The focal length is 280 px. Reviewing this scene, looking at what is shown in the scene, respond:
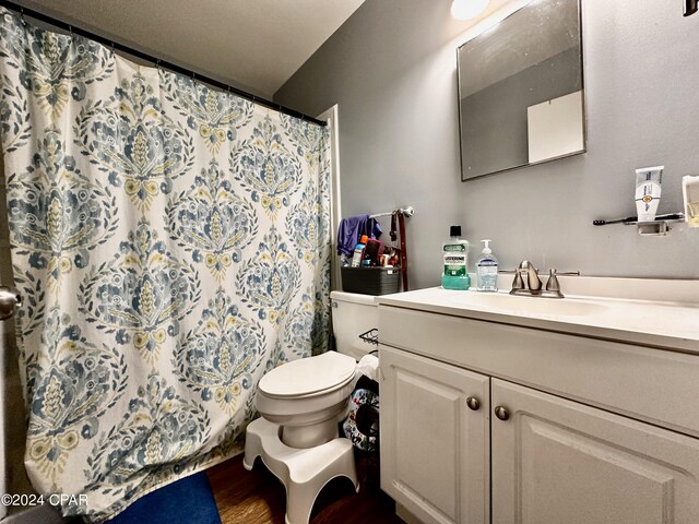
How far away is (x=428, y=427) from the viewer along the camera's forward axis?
2.61ft

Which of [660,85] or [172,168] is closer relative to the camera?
[660,85]

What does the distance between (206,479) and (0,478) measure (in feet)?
2.14

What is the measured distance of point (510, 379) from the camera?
638 mm

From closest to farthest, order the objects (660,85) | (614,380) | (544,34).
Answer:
(614,380) → (660,85) → (544,34)

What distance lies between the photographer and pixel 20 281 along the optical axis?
3.08ft

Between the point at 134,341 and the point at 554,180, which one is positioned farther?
the point at 134,341

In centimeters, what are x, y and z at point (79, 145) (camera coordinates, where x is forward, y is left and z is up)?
(103, 101, 44)

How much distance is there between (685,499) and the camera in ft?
1.46

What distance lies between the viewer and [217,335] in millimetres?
1325

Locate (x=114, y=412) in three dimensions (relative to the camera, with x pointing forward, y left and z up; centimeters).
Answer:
(108, 93, -59)

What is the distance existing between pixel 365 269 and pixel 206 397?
96 cm

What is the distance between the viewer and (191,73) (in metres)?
1.26

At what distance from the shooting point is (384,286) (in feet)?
4.33

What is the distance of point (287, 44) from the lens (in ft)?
5.95

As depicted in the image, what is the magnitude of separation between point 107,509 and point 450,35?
229 cm

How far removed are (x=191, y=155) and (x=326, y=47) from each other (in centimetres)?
121

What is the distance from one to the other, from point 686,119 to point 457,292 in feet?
2.46

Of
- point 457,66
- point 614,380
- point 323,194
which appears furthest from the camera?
point 323,194

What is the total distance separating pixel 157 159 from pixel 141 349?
2.63ft

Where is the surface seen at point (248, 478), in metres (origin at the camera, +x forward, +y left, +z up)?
(1.21, 0.44, -0.95)

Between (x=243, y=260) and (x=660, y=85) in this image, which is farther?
(x=243, y=260)

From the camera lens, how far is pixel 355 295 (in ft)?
4.65
